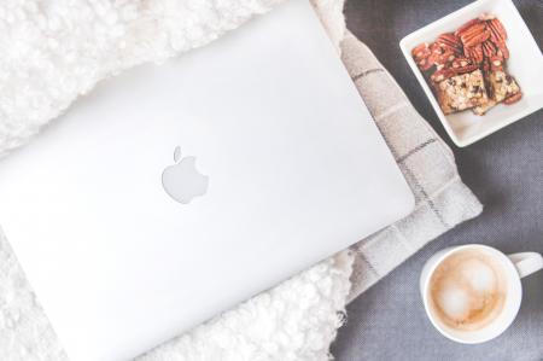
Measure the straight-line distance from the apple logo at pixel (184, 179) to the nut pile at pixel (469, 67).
28 centimeters.
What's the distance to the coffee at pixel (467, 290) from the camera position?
95 centimeters.
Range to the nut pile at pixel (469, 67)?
93 centimeters.
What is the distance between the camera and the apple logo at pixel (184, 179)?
82 centimeters.
